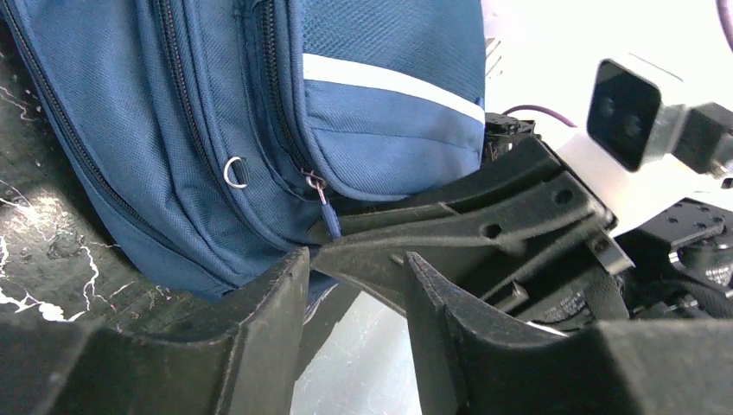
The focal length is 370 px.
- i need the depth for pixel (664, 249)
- 8.6 in
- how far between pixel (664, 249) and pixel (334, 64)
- 8.7 in
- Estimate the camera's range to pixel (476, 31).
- 10.2 in
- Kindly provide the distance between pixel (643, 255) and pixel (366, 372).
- 15.4 in
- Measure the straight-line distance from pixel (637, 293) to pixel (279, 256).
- 8.7 in
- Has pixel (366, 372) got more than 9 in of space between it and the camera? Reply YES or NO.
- YES
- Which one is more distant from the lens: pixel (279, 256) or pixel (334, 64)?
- pixel (279, 256)
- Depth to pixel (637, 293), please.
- 9.1 in
